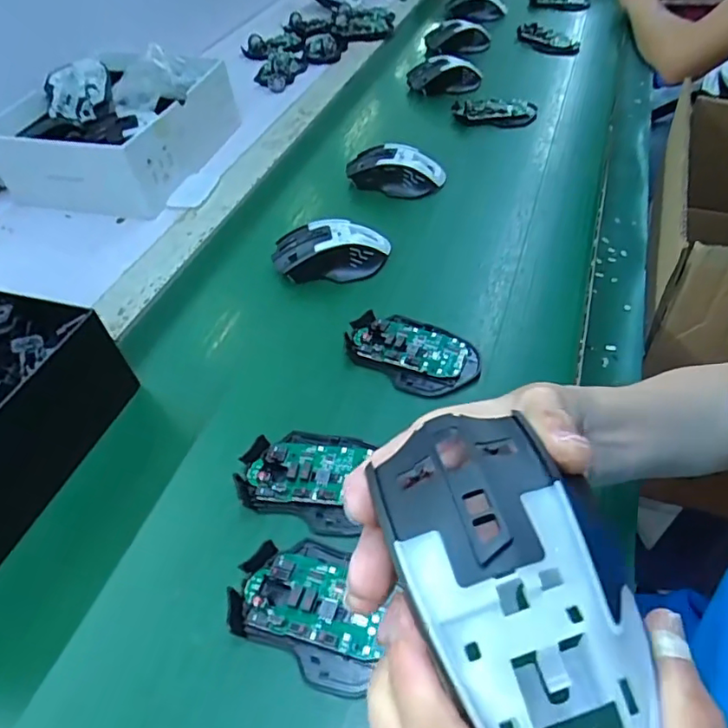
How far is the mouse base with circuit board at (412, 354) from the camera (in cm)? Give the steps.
Endpoints: (343, 334), (478, 378)
True size: about 12.1 cm
Size in the image = sqrt((478 - 343)^2 + (378 - 334)^2) = 142 px
Focal length: about 560 px
Distance from the camera = focal length * true size / size in the image = 560 * 12.1 / 142 = 47.7 cm
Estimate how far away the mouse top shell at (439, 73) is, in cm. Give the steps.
Endpoints: (406, 77), (481, 73)
True size: about 11.5 cm
Size in the image = sqrt((481 - 406)^2 + (77 - 73)^2) = 75 px
Distance from the camera = focal length * true size / size in the image = 560 * 11.5 / 75 = 85.9 cm
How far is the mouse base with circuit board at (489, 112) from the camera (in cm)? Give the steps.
Endpoints: (451, 109), (537, 114)
True size: about 12.1 cm
Size in the image = sqrt((537 - 451)^2 + (114 - 109)^2) = 86 px
Distance from the camera = focal length * true size / size in the image = 560 * 12.1 / 86 = 78.8 cm
